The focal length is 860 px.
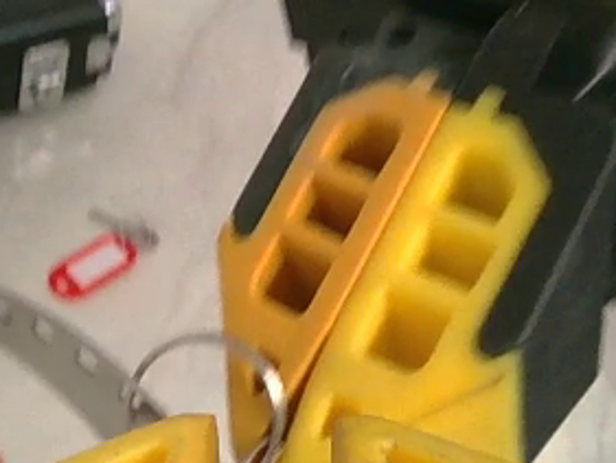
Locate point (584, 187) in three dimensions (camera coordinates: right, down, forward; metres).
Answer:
(0.038, -0.006, 0.121)

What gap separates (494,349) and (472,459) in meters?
0.037

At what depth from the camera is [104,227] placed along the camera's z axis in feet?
1.472

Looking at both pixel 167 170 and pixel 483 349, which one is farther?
pixel 167 170

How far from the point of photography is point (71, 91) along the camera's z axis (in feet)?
1.583

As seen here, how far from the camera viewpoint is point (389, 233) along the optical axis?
12.7cm

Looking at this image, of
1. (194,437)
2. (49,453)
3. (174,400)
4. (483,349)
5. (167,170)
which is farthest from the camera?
(167,170)

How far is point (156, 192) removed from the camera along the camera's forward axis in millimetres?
473

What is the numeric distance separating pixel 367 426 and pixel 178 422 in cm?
1.9

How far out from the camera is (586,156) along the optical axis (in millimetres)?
122

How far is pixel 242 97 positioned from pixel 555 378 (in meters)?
0.427

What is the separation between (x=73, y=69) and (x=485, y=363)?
398 mm

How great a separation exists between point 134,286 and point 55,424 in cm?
8.2

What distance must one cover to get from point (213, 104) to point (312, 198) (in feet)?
1.326

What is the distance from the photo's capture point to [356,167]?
142mm

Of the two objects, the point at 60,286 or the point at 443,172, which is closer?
the point at 443,172

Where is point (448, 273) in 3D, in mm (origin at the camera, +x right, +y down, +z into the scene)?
(20, 6, 128)

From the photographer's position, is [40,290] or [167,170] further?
[167,170]

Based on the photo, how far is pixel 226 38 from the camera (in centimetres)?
57.6

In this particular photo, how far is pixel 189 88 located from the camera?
20.96 inches

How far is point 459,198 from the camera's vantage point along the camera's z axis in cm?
13.4

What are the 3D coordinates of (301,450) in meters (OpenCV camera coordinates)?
(-0.001, 0.029, 0.121)

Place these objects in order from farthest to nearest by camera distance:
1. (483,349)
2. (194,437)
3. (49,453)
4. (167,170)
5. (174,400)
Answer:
(167,170) > (174,400) > (49,453) > (483,349) > (194,437)
